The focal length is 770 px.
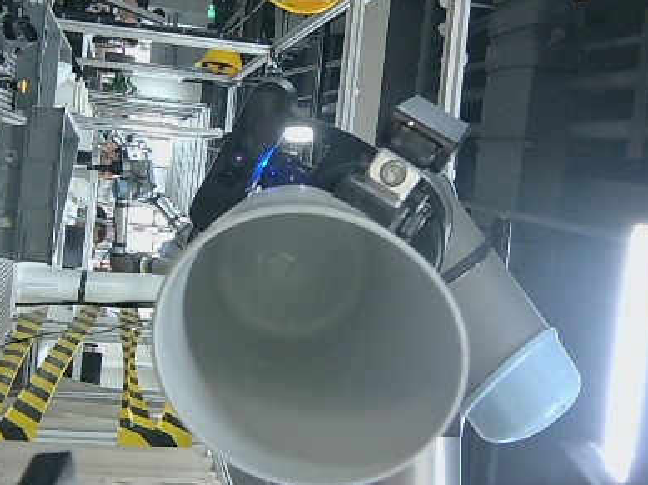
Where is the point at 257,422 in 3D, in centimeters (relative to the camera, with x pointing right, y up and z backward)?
(-2.7, -7.2, -31.7)

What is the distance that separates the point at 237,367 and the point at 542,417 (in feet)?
0.801

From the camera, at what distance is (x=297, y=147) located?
0.424m

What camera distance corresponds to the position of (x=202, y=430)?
292mm

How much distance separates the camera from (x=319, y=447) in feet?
1.013

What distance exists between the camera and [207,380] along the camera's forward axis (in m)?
0.317

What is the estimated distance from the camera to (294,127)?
424mm

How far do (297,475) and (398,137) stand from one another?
0.546 feet

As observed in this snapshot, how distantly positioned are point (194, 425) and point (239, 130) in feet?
0.655

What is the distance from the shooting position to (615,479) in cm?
13.7

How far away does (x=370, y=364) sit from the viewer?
13.19 inches

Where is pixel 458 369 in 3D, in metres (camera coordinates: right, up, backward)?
(0.048, -0.045, -0.286)

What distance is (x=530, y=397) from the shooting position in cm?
49.8

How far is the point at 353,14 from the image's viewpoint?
1.916m

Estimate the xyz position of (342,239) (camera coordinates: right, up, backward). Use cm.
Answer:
(0.8, 0.2, -35.0)
